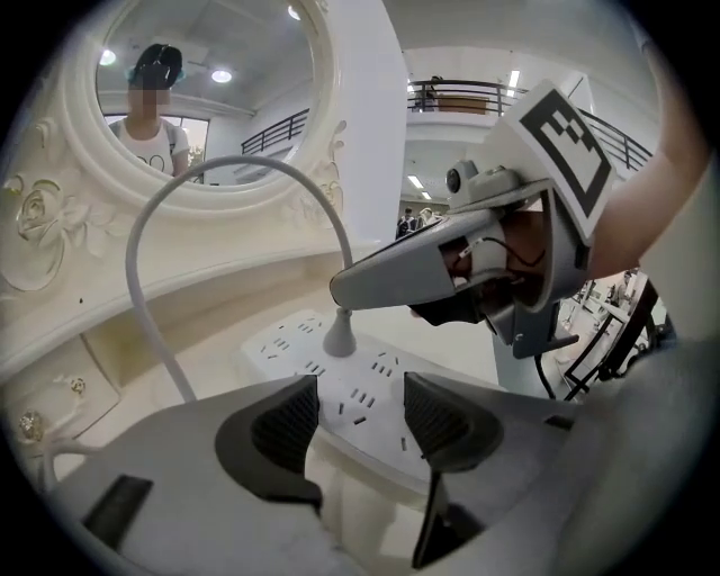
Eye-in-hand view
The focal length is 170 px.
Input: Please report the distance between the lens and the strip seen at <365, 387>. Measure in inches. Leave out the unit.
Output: 4.1
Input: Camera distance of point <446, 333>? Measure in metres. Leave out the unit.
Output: 0.227
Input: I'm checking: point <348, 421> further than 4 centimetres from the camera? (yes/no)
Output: yes
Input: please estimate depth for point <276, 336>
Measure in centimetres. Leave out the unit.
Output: 12.7
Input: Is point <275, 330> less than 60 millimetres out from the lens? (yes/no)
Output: no
